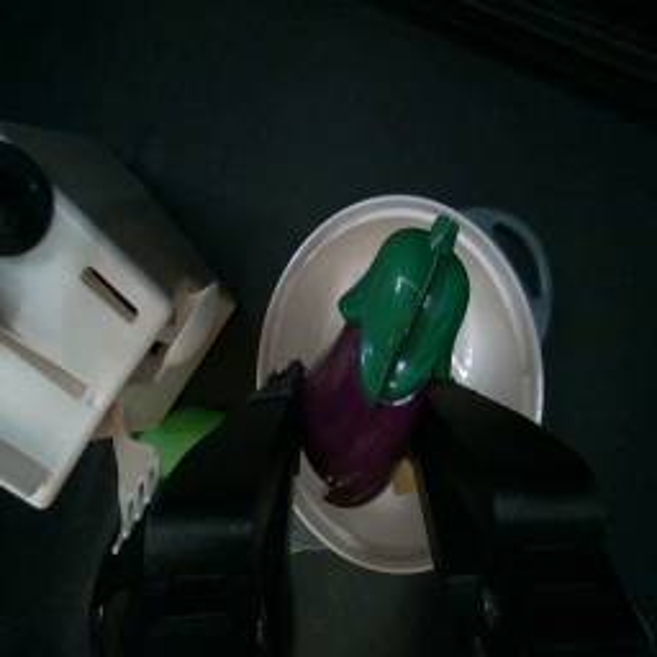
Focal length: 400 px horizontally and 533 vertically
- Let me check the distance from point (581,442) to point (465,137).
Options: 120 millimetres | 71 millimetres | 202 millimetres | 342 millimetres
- 120 millimetres
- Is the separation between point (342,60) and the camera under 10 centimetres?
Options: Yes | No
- No
